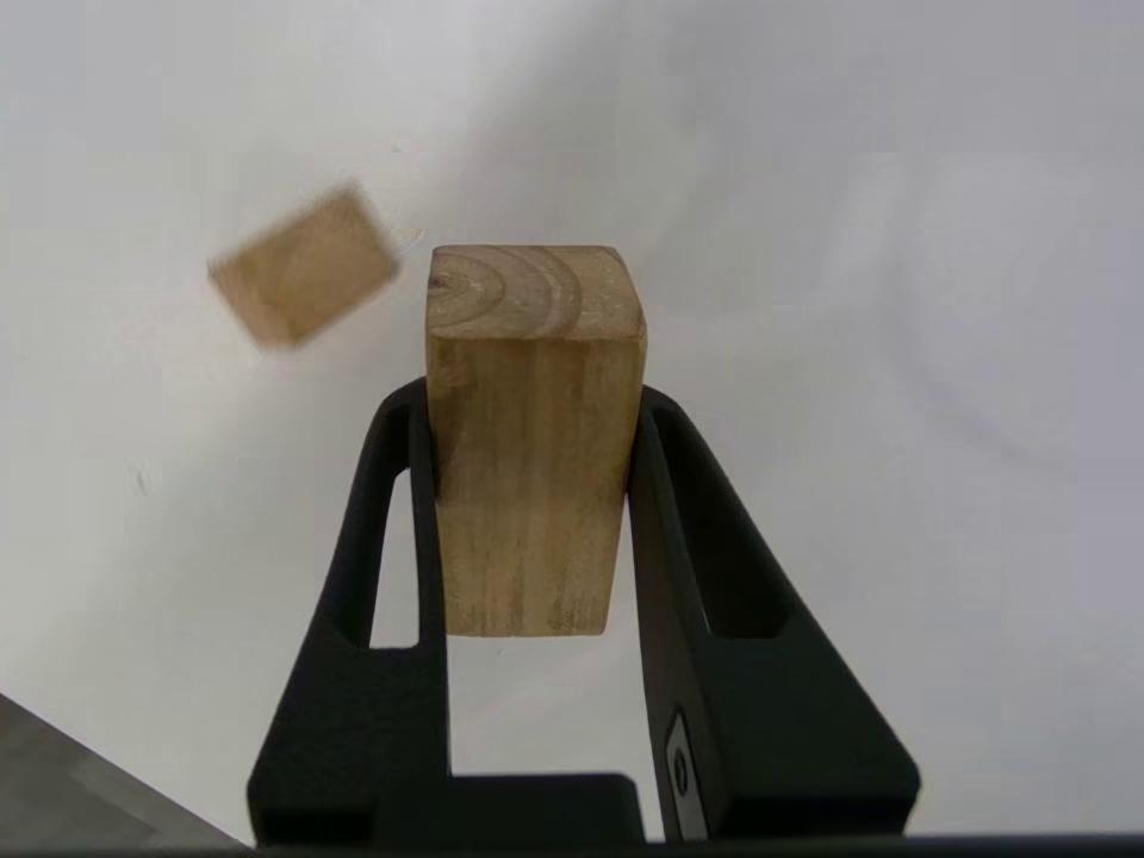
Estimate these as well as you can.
[request] Between the small blurred wood block near <305, 269> and the arched block near <532, 440>, which is at greater depth?
[A] the small blurred wood block
[B] the arched block
[reply] A
[request] How far do you reckon the small blurred wood block near <305, 269> is from the arched block near <532, 440>?
[A] 10.7 centimeters
[B] 19.3 centimeters
[C] 5.9 centimeters
[reply] A
[request] What size is the arched block near <532, 440> along its longest edge?
[A] 2.6 centimeters
[B] 4.1 centimeters
[C] 6.4 centimeters
[D] 9.9 centimeters
[reply] C
